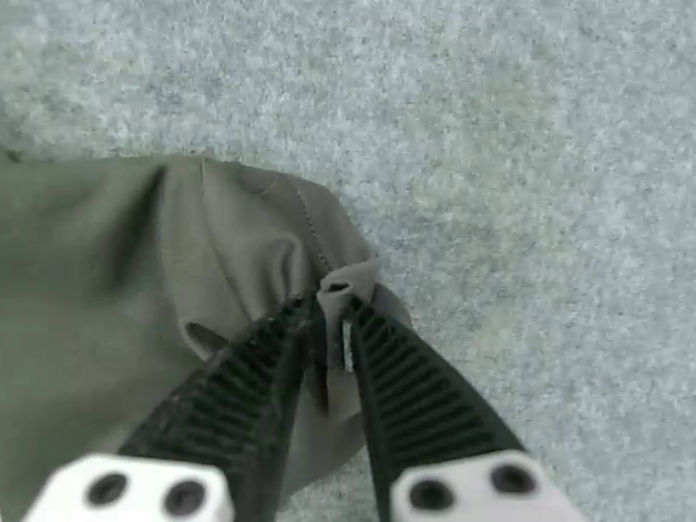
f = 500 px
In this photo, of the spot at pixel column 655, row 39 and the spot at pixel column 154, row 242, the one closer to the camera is the spot at pixel column 154, row 242.
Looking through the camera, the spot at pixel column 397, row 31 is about 21.2 centimeters away.
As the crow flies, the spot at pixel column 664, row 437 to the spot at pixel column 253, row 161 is 25.9 centimeters.
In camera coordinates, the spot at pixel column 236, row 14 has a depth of 18.8 centimeters.
